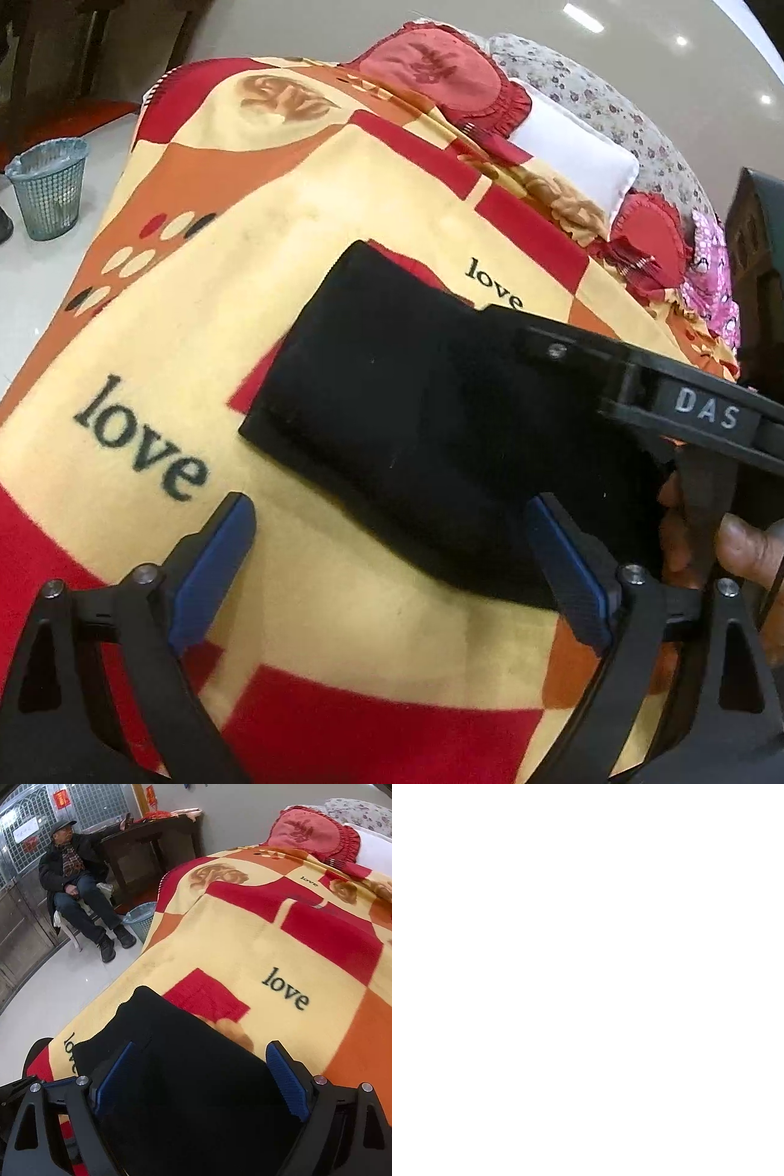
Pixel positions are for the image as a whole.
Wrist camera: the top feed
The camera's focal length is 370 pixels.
**Find the distance between pixel (95, 254) and the camera. Reply in plain English.**
In this image, the depth of pixel (95, 254) is roughly 258 millimetres.

**Tell me the distance from the camera to the white pillow near (577, 155). Reply in plain English.**
Seen from the camera, the white pillow near (577, 155) lies at a depth of 645 millimetres.

**The black pants near (409, 412) and the red ruffled pillow near (446, 77): which one is nearer to the camera? Reply in plain English.**
Weighing the black pants near (409, 412) against the red ruffled pillow near (446, 77) for camera distance, the nearer is the black pants.

**Which one's further back, pixel (260, 406) or pixel (619, 278)? Reply in plain English.**
Between pixel (260, 406) and pixel (619, 278), the greater distance from the camera belongs to pixel (619, 278).

**Do you think pixel (394, 417) or pixel (478, 188) is closer to the camera? Reply in plain English.**
Between pixel (394, 417) and pixel (478, 188), the one more in the foreground is pixel (394, 417).

**From where this photo was taken, how far away is pixel (312, 674)? Reply in plain English.**
The estimated depth of pixel (312, 674) from the camera is 95 millimetres.

